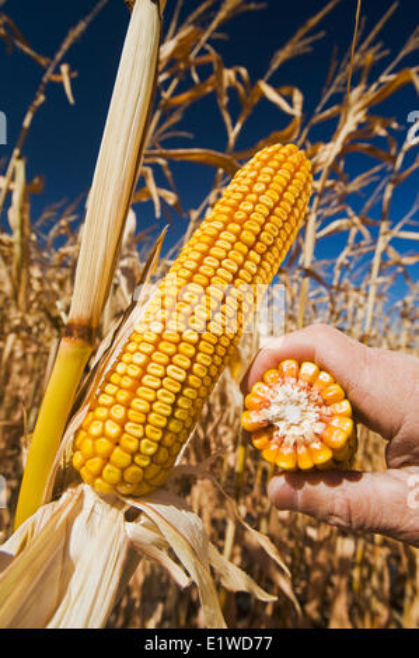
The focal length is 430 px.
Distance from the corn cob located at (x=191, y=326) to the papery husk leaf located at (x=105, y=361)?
4.2 cm
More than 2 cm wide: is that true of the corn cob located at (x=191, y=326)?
yes
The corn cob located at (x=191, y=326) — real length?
18.5 cm
